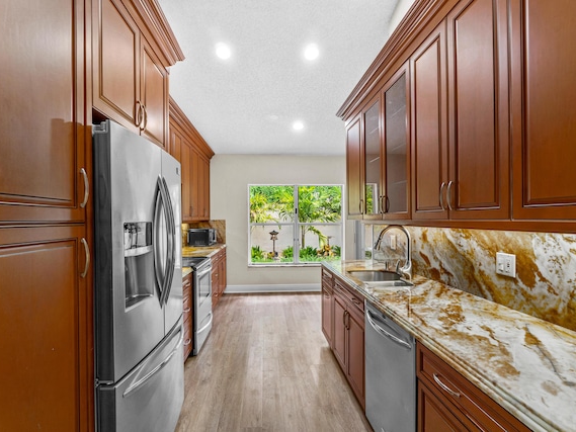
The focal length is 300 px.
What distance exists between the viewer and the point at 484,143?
4.19ft

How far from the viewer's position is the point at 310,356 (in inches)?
122

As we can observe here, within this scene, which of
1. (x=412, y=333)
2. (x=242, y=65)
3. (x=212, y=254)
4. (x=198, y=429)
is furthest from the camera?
(x=212, y=254)

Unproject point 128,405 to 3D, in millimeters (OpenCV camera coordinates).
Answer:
(-707, 838, 1359)

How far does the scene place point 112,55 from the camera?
141 centimetres

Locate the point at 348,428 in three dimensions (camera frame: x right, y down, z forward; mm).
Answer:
(409, 1427, 2027)

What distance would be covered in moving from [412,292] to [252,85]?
2465mm

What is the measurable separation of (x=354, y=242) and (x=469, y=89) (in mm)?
4832

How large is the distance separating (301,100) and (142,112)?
2110mm

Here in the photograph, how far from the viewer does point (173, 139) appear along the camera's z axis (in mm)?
3619

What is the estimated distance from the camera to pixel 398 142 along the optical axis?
2.14 meters

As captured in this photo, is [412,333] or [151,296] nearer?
[412,333]

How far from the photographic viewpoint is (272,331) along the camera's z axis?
383cm

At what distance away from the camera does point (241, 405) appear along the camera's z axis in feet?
7.59

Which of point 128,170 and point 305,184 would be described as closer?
point 128,170

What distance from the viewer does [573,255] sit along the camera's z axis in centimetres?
122

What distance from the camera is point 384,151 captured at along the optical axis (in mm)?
2360

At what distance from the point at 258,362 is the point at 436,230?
6.82 ft

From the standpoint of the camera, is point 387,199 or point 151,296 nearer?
point 151,296

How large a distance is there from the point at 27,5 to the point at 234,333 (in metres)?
3.52

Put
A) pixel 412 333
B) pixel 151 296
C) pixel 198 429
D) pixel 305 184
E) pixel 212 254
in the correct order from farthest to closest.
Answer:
pixel 305 184
pixel 212 254
pixel 198 429
pixel 151 296
pixel 412 333

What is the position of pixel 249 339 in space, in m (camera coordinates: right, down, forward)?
(-0.45, 1.45, 3.57)

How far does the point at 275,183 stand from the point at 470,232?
4.39 meters
